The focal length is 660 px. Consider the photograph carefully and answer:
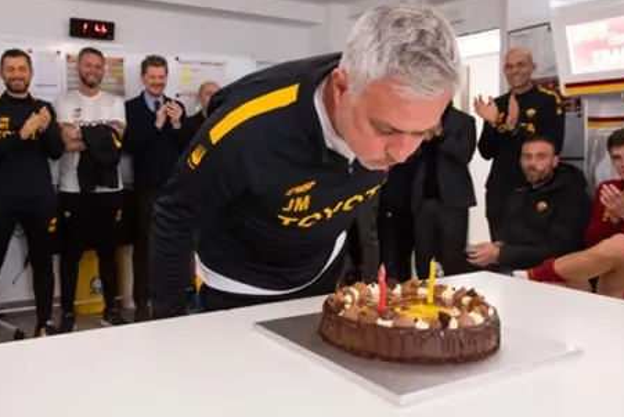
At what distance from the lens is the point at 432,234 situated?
154 inches

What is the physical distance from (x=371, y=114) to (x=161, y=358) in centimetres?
53

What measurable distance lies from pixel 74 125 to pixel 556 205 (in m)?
2.84

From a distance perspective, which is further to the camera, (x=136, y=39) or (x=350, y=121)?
(x=136, y=39)

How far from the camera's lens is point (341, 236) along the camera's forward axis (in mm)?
1639

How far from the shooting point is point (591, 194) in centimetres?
367

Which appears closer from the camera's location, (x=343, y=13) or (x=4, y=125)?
(x=4, y=125)

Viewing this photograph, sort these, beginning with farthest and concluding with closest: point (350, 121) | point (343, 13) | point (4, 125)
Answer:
point (343, 13), point (4, 125), point (350, 121)

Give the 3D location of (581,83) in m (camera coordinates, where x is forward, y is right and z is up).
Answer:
(3.50, 1.42, 0.66)

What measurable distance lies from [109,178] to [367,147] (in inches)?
123

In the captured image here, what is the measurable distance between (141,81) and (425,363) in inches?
156

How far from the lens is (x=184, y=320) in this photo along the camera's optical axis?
1253 mm

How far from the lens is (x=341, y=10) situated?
18.1 ft

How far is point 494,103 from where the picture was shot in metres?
3.88

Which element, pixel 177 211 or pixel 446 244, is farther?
pixel 446 244

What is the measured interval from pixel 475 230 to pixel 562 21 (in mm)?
3047

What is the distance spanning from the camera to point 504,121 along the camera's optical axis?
386 cm

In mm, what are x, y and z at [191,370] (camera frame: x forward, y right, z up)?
(966, -176, -236)

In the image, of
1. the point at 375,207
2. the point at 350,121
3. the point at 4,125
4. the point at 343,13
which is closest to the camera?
the point at 350,121

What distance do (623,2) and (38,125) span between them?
306 centimetres

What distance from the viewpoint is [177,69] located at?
16.1ft

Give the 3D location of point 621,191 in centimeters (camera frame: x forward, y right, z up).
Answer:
(304, 140, 8)

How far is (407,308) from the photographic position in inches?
44.9
